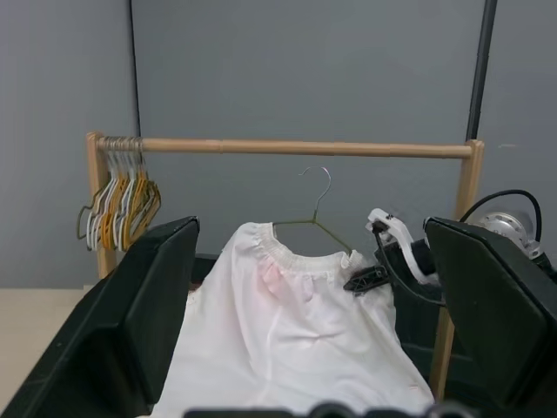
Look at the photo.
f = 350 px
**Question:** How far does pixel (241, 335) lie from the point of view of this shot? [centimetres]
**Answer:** 49.5 cm

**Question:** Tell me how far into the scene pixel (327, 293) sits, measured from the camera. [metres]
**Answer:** 0.515 m

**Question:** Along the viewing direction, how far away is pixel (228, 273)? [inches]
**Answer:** 20.8 in

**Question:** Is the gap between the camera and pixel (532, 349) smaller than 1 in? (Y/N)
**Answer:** N

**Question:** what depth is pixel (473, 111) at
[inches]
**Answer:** 48.0 in

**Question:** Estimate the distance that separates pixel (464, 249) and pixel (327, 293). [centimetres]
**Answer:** 44.7 cm

